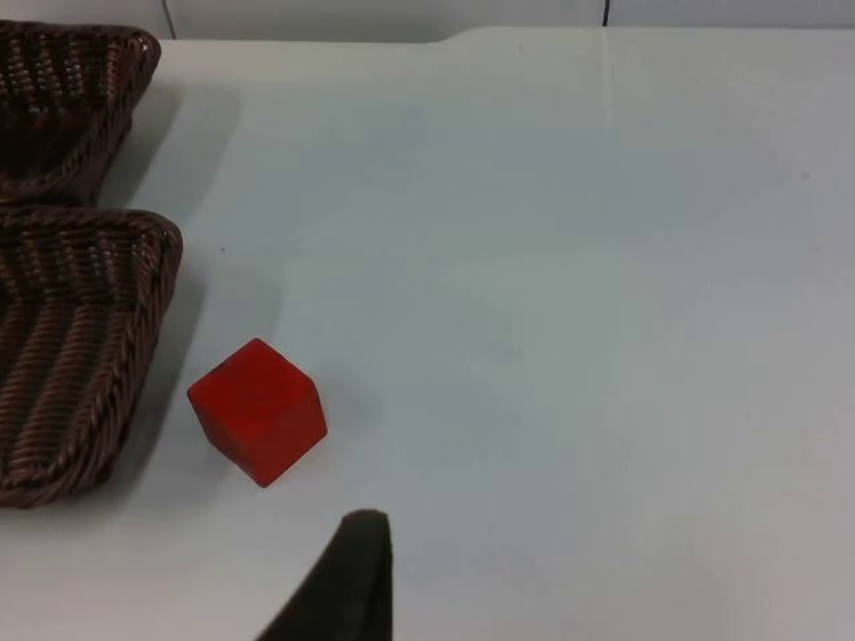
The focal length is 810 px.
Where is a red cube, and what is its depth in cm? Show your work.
Location: (257, 406)
Edges: (219, 364), (300, 455)
Span in pixels = √((300 − 219)² + (455 − 364)²) = 122 px
Actual span ≈ 6.5 cm
Distance from the camera = focal length × actual span / span in pixels = 810 × 6.5 / 122 = 43.2 cm
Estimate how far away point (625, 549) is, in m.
0.407
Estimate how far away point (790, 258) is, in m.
0.530
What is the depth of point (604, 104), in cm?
64.8
